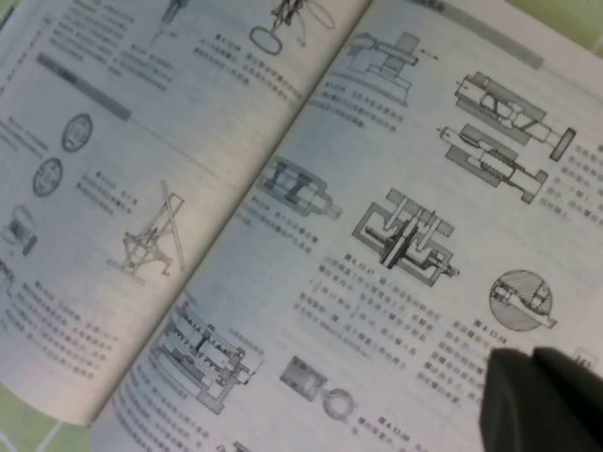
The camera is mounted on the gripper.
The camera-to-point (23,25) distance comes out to 32.5 cm.
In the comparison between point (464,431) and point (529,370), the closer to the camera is point (529,370).
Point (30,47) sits 31.9 cm from the camera.
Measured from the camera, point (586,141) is 23.2 cm away.
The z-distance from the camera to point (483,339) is 23.2 cm.
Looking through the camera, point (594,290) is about 22.8 cm away.
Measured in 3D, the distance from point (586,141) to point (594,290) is 6.0 cm.
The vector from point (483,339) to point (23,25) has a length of 29.6 cm.
